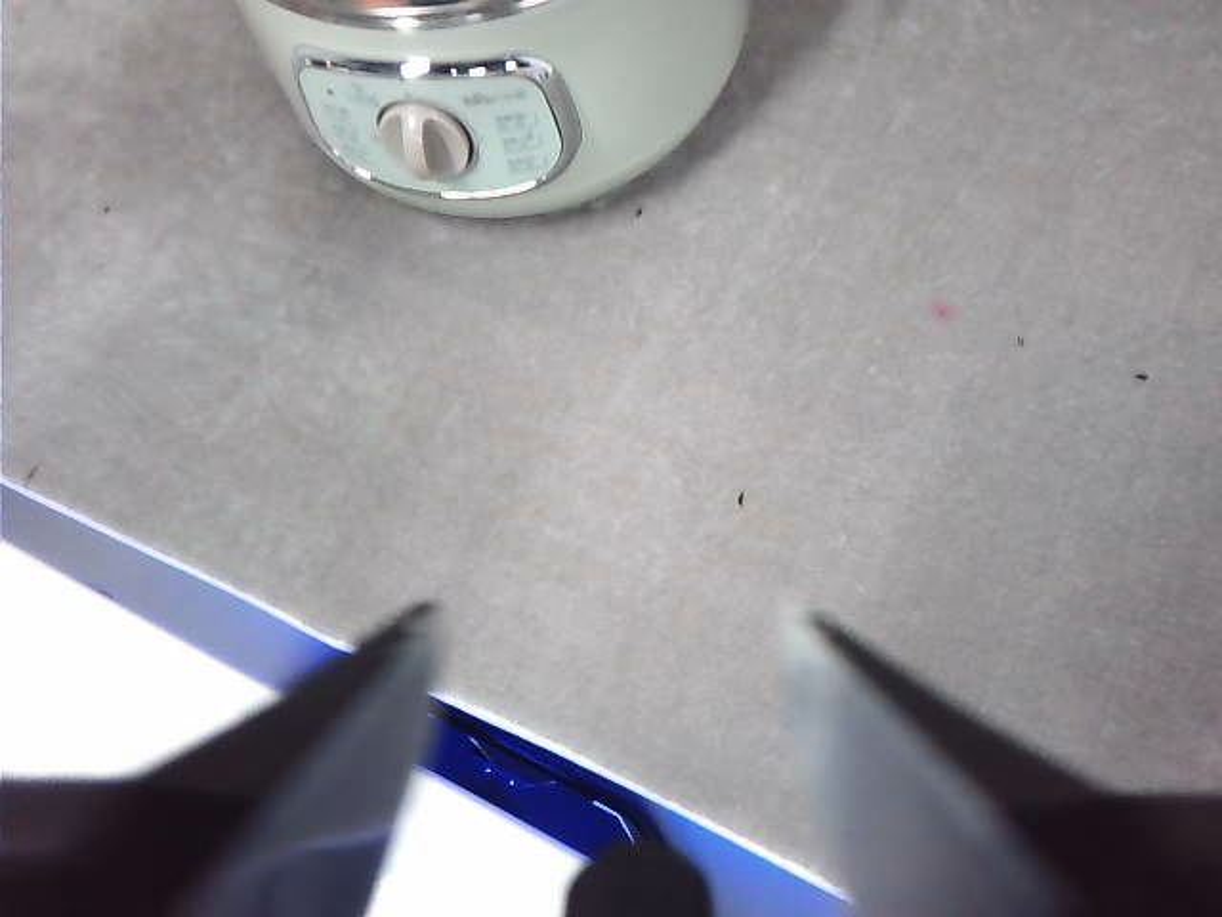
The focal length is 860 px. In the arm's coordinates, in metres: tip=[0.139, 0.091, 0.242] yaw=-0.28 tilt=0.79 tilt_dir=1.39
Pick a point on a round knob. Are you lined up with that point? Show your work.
Round knob: pixel (426, 138)
Spot straight below the gripper: (674, 757)
Offset right in the picture ~ -0.097 m
Offset up in the picture ~ 0.233 m
Picture right, in the arm's axes = (cos(yaw), sin(yaw)) = (cos(-0.28), sin(-0.28)) = (0.961, -0.276)
Picture up, in the arm's axes = (-sin(yaw), cos(yaw)) = (0.276, 0.961)
Move = offset right * picture right + offset up * picture up = -0.097 * (0.961, -0.276) + 0.233 * (0.276, 0.961) = (-0.029, 0.251) m
New position = tip + move = (0.139, 0.091) + (-0.029, 0.251) = (0.110, 0.342) m
Length of the move = sqrt((-0.029)**2 + 0.251**2) = 0.253 m
Lined up (within 0.02 m)? 0.253 >= 0.02, so no
